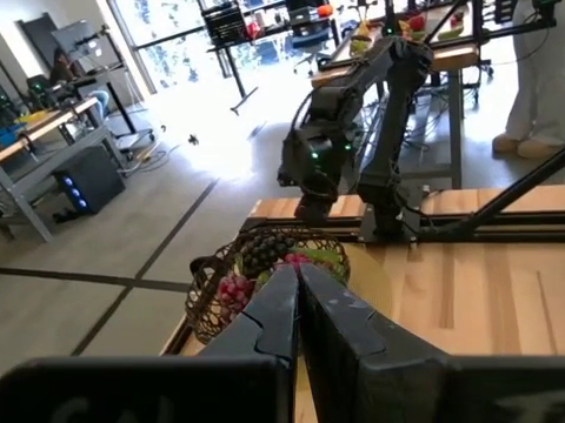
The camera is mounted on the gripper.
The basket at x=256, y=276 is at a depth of 76.1 cm.
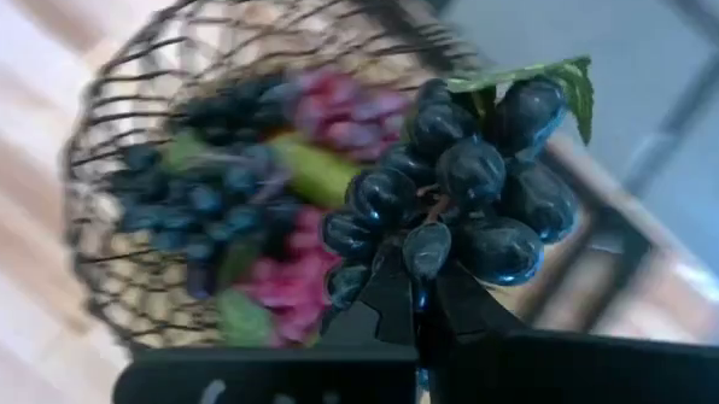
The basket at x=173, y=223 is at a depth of 25.5 cm.
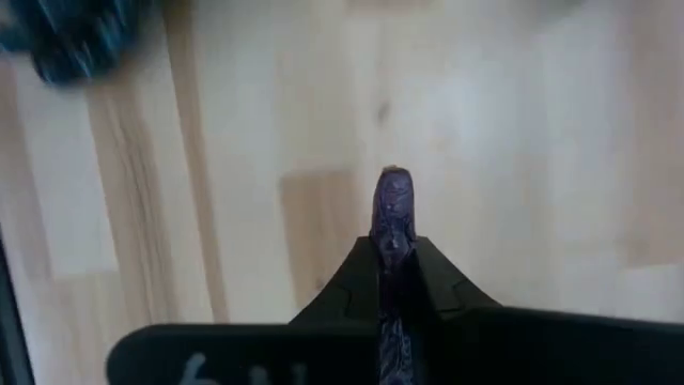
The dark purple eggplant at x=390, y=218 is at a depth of 9.3 cm.
